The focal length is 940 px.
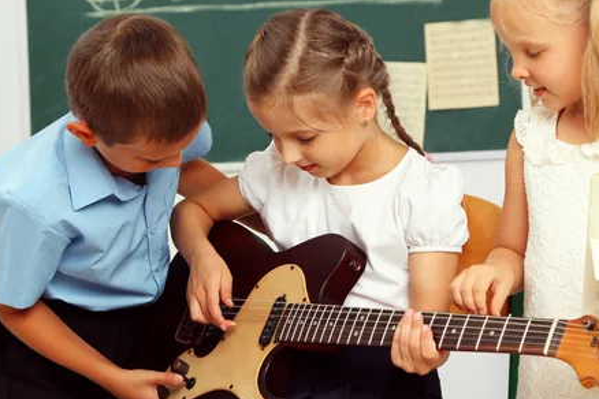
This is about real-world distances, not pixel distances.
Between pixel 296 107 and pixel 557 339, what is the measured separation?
55 centimetres

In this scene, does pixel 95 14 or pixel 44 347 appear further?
pixel 95 14

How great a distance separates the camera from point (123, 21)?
1475 mm

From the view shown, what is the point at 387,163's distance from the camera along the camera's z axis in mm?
1560

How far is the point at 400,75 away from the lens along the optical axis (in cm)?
266

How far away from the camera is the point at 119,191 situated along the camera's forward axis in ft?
5.07

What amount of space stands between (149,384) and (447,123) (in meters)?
1.41

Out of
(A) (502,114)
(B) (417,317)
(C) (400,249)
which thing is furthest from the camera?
(A) (502,114)

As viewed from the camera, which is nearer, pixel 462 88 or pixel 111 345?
pixel 111 345

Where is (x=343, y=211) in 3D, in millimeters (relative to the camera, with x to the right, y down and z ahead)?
(73, 19, 1560)

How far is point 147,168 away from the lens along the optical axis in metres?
1.50

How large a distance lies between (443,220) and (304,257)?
0.22m

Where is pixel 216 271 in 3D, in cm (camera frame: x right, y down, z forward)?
(-14, 12, 156)

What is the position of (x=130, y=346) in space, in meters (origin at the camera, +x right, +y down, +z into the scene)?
(-0.29, 0.25, 1.63)

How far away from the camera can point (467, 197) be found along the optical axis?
1614 millimetres

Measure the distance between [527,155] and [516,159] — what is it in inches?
2.0

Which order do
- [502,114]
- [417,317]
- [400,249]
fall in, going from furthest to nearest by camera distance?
[502,114] → [400,249] → [417,317]

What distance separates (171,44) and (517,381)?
2.63 ft

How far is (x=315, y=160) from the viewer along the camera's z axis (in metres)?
1.48

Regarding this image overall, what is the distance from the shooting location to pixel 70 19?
9.17 feet

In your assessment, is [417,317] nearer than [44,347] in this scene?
Yes

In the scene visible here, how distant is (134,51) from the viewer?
1.42 m

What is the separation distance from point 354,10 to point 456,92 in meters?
0.37
